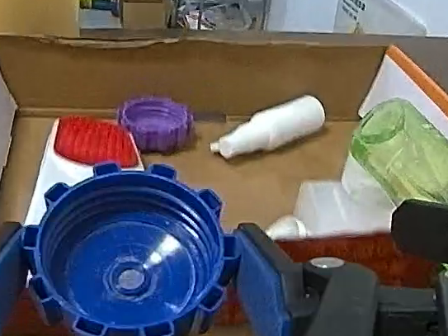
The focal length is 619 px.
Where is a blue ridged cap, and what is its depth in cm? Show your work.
Position in the image: (125, 258)
Endpoints: (27, 259), (234, 267)
Span in the image = sqrt((234 - 27)**2 + (267 - 259)**2) = 207 px
True span ~ 4.8 cm
Distance = focal length * true span / span in the image = 619 * 4.8 / 207 = 14.4 cm
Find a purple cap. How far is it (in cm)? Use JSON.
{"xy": [155, 120], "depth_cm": 44.4}
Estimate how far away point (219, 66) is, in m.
0.47
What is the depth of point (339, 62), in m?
0.47
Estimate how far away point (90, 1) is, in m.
2.81
